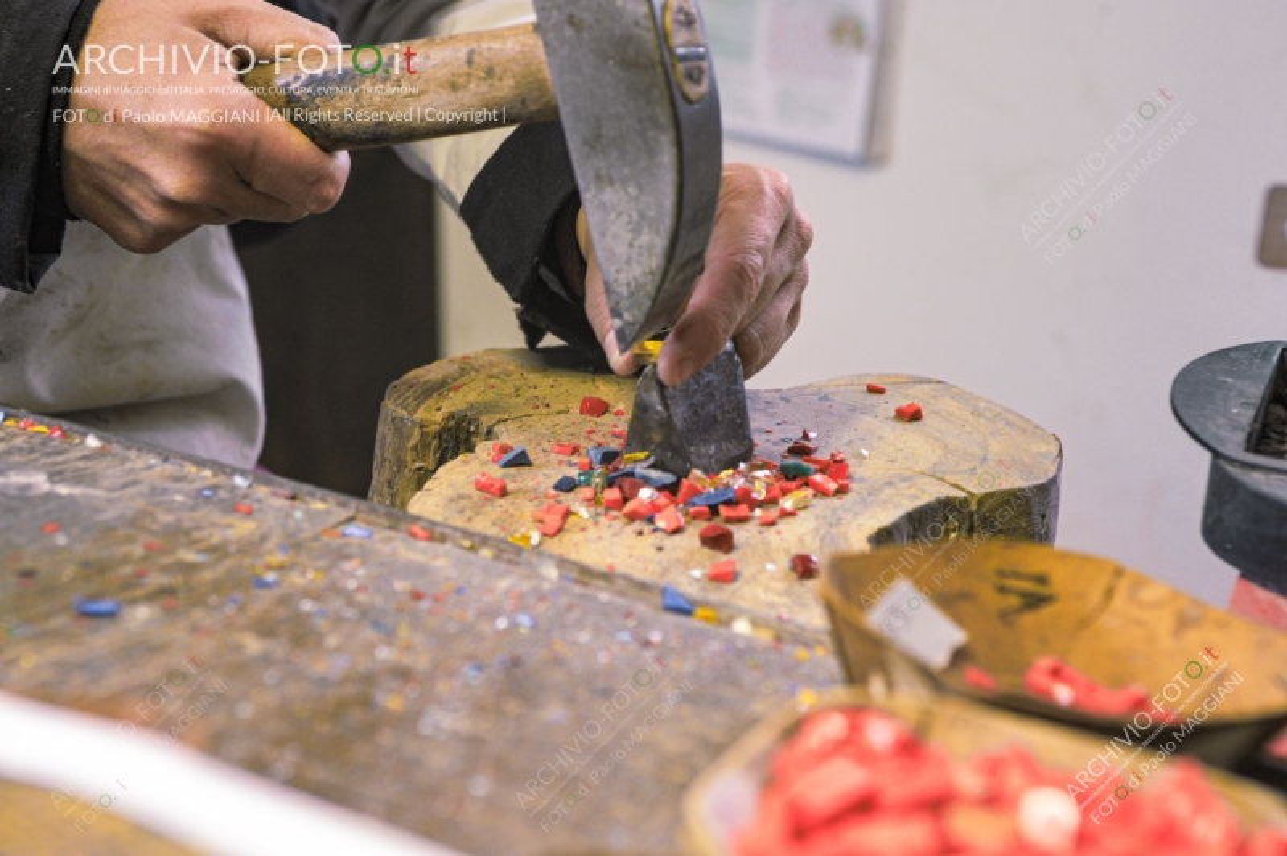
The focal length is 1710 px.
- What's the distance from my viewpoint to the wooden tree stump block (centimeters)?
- Close to 89.9 centimetres.
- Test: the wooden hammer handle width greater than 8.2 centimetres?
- no
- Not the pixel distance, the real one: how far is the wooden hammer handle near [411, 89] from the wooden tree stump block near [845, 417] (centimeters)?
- About 30.2 centimetres apart.
